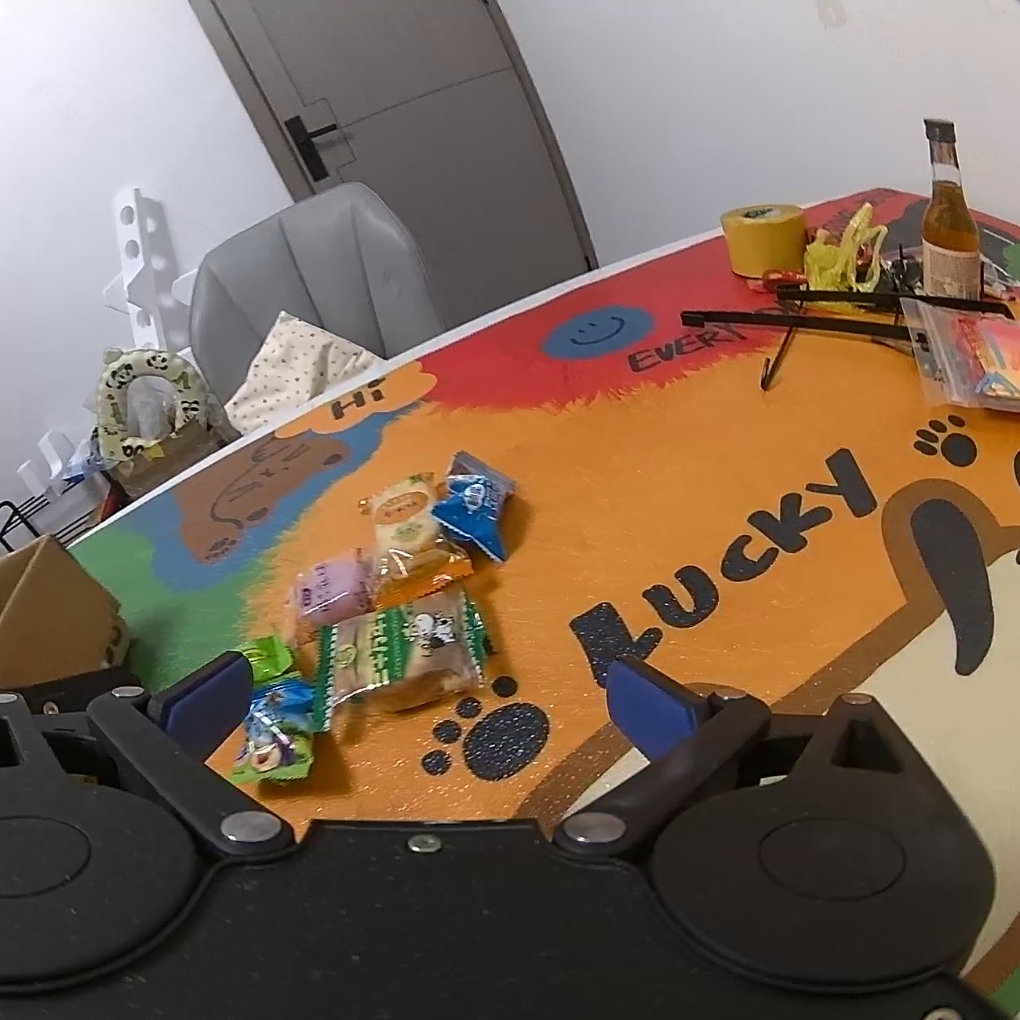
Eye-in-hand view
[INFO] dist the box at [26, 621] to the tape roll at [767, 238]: 609 mm.
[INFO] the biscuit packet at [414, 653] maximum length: 82 mm.
